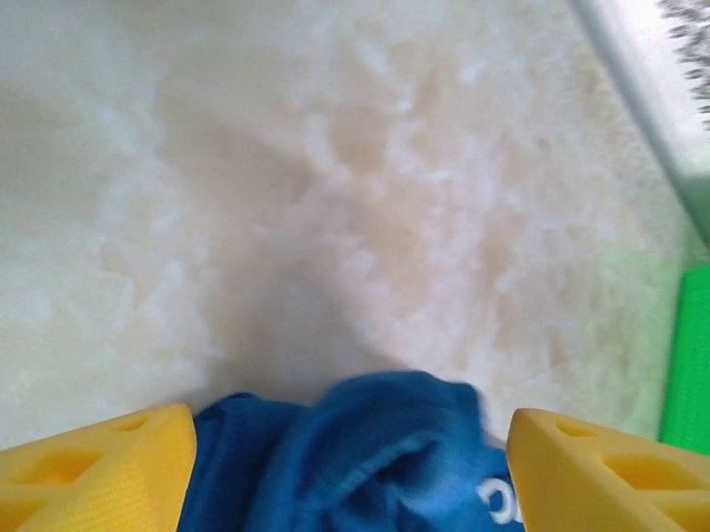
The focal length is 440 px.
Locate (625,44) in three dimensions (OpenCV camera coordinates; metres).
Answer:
(0.256, -0.208, 0.398)

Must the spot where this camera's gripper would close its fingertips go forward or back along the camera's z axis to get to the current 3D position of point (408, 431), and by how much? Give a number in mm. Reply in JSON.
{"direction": "forward", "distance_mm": 34}

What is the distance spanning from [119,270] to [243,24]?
0.106 metres

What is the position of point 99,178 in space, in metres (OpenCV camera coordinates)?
(-0.083, -0.030, 0.144)

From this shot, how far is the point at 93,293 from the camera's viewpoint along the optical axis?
0.476 feet

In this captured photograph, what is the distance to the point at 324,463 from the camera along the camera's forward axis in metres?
0.137

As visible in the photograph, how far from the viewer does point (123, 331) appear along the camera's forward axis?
15.2 centimetres

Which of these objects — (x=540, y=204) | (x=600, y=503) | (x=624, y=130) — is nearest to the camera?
(x=600, y=503)

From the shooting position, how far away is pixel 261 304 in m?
0.185

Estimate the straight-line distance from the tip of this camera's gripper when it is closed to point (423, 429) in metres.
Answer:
0.042

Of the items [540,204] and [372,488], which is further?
[540,204]

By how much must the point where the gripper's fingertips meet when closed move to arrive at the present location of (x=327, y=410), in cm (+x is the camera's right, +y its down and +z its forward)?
(-0.7, 1.2, 4.9)

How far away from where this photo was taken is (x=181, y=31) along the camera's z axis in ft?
0.514

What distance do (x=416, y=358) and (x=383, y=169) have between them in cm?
10.7

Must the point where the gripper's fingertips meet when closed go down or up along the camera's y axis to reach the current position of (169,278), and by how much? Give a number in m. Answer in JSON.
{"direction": "up", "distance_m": 0.031}

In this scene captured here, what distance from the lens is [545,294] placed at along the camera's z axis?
0.338 meters

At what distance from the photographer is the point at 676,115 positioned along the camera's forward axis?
0.464 metres

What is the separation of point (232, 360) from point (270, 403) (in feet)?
0.077

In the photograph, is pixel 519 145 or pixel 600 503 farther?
pixel 519 145

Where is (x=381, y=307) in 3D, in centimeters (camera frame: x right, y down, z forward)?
(1.7, 2.0, 22.9)

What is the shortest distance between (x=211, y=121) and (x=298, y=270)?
0.071 metres

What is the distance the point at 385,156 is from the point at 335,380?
11.5 centimetres

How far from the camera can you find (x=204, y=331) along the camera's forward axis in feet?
0.558

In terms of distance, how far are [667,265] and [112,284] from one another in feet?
1.983

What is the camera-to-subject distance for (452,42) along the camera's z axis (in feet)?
0.818

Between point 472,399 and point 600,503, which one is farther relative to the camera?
point 472,399

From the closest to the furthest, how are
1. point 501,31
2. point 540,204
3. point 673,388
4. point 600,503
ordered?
point 600,503 → point 501,31 → point 540,204 → point 673,388
